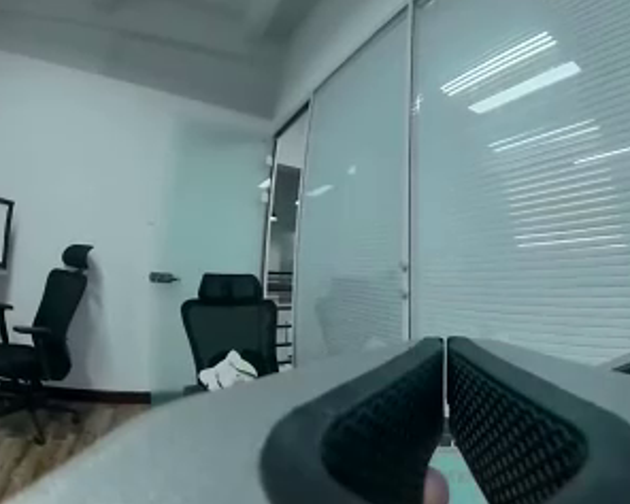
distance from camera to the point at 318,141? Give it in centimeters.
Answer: 197.7 cm
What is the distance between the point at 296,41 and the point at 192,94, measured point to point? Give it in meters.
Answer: 1.106 m
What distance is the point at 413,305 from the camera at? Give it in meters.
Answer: 1.088 m
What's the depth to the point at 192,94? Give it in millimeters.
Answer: 2781 mm
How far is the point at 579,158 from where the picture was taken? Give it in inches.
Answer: 21.6 in
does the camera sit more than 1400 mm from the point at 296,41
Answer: yes
